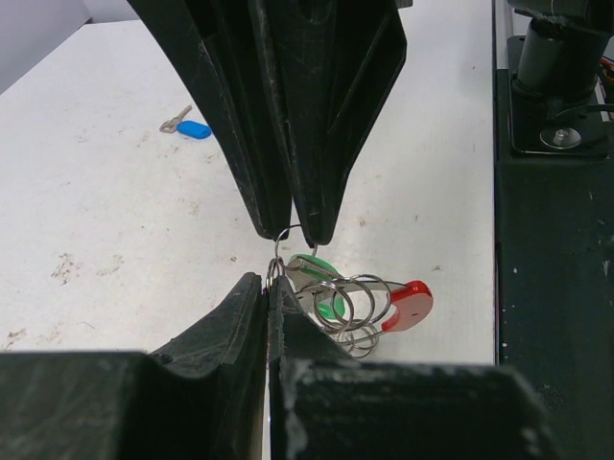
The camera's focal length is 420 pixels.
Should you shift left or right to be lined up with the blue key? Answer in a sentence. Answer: Relative to the gripper, the blue key is on the left.
